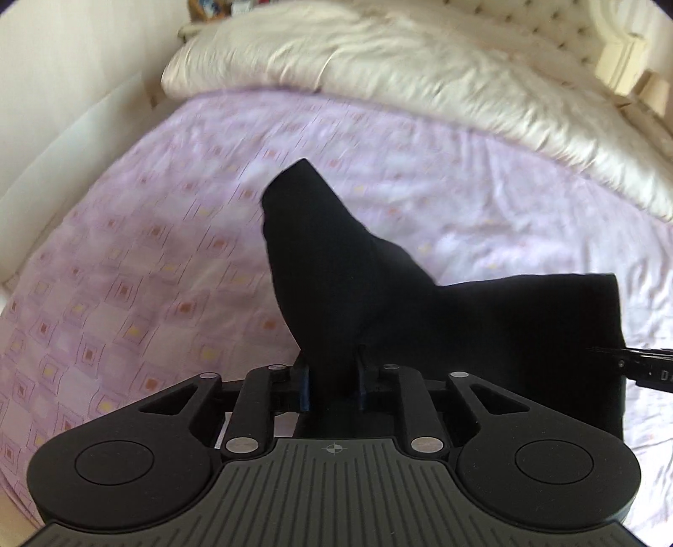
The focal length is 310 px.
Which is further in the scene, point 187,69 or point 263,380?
point 187,69

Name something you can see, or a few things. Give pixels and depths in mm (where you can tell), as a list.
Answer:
- black pants (420,311)
- cream duvet (400,71): 456 mm
- lilac bed sheet (168,261): 299 mm

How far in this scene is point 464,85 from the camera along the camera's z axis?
1.517 ft

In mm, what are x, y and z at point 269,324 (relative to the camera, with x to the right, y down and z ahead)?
(-63, 38, 274)

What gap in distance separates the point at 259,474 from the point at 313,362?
0.292 feet

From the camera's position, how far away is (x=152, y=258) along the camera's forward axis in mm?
300

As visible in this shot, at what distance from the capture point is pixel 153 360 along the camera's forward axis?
0.784ft

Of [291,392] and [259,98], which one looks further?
[259,98]

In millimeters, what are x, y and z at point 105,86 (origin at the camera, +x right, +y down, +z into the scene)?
(-995, -834, 840)

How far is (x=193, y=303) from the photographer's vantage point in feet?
0.907

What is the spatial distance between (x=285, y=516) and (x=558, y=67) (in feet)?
4.956

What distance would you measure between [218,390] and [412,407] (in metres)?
0.058

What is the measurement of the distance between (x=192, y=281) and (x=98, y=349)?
0.124 m

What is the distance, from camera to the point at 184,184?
0.364 metres

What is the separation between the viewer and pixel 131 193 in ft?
1.154

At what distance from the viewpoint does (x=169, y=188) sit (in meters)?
0.359

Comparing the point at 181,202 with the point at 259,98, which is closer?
the point at 181,202

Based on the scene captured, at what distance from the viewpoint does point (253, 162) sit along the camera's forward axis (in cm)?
39.2
